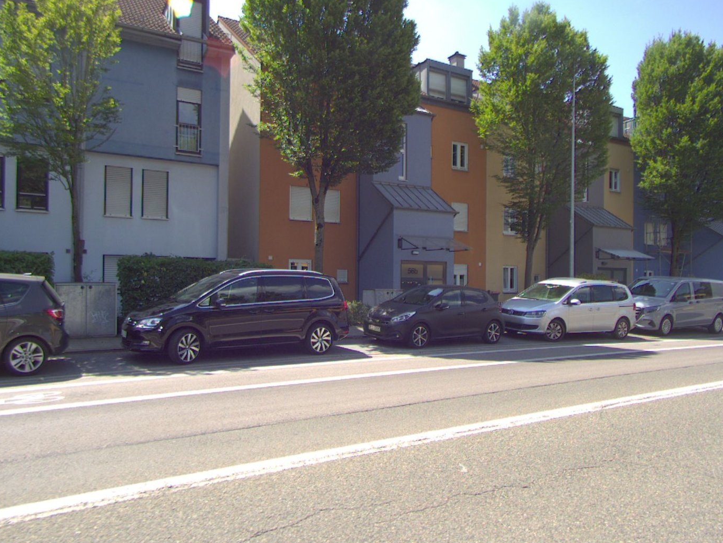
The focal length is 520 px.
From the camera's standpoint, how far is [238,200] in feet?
68.4

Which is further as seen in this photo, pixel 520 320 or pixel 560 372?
pixel 520 320

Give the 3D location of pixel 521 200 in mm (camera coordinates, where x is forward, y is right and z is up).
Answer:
(22878, 6821, 2952)

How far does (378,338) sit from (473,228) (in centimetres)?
1293

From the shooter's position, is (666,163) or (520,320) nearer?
(520,320)

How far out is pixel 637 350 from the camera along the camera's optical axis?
1152cm

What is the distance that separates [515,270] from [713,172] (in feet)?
32.7

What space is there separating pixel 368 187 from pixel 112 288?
36.1 feet

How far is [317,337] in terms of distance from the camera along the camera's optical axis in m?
11.2

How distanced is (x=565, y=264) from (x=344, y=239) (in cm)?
1194

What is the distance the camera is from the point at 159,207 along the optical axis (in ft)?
54.2

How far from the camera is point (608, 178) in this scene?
30219mm

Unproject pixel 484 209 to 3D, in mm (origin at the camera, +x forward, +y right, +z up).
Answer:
(25135, 5771, 2827)

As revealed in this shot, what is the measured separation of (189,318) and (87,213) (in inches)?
326

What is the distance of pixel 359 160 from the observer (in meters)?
18.1

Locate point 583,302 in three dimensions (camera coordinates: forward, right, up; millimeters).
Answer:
(15879, 6517, -887)

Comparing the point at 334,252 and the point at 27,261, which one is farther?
the point at 334,252

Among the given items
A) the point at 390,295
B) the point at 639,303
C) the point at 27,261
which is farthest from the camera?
the point at 639,303

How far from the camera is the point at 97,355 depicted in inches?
380

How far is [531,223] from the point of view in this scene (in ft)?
74.0

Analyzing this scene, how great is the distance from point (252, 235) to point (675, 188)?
20586 mm

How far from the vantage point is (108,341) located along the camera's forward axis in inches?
422

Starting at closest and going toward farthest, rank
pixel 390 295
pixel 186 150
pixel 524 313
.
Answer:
pixel 390 295, pixel 524 313, pixel 186 150
